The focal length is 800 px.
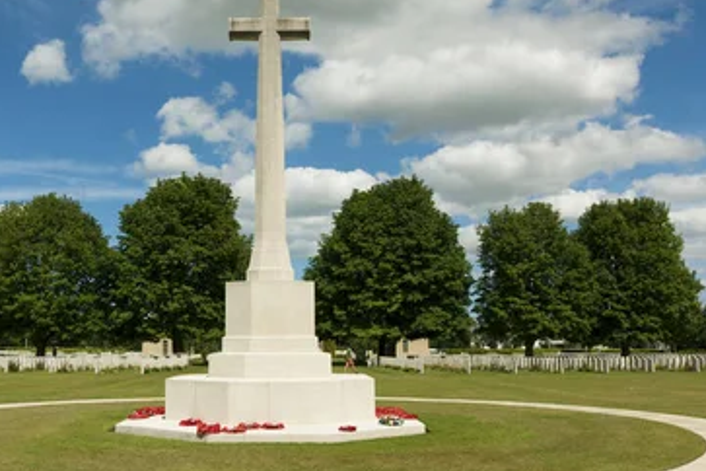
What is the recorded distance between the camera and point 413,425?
47.9 feet

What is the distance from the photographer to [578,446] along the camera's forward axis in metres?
13.0

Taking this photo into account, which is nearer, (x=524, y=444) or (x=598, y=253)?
(x=524, y=444)

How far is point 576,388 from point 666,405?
769 centimetres

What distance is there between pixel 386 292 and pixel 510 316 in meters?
7.79

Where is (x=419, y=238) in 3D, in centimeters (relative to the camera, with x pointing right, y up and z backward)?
(381, -17, -4780)

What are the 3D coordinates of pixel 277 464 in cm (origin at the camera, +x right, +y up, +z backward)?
(-105, -313, -1097)

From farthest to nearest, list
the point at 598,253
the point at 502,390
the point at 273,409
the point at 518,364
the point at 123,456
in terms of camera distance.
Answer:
1. the point at 598,253
2. the point at 518,364
3. the point at 502,390
4. the point at 273,409
5. the point at 123,456

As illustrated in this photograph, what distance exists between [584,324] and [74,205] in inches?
1343

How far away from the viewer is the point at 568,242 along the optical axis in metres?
50.4

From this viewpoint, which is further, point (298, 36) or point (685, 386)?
point (685, 386)

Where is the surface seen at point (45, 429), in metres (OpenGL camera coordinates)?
(-5.64, -3.57, -14.28)

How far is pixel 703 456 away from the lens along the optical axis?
12.3 m

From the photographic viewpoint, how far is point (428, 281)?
47.7m

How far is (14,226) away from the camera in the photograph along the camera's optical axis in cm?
4959

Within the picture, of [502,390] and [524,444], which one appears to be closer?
[524,444]

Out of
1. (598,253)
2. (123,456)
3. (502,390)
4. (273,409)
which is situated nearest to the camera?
(123,456)

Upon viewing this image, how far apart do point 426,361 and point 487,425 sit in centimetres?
2900

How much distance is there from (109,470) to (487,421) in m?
8.27

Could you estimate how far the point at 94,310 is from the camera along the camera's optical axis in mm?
48766

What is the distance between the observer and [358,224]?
49036 millimetres

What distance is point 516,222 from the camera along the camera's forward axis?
50297 mm

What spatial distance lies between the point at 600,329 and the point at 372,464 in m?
43.1
